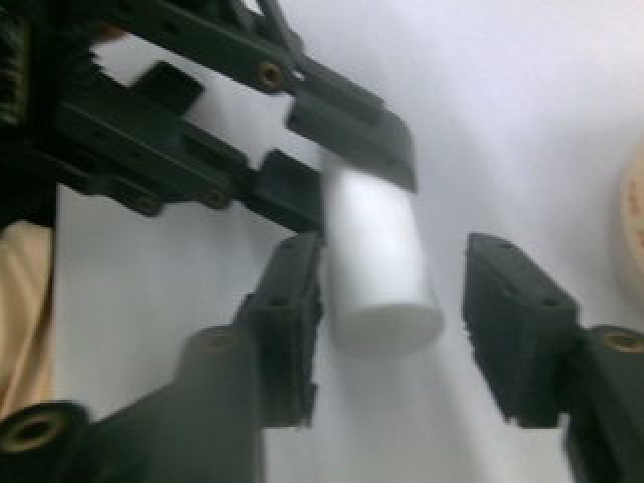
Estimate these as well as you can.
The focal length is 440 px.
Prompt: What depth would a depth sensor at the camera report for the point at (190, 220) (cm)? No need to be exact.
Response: 19 cm

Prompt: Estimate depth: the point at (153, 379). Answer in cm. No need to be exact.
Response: 17 cm

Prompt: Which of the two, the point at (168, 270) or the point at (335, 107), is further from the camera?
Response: the point at (168, 270)

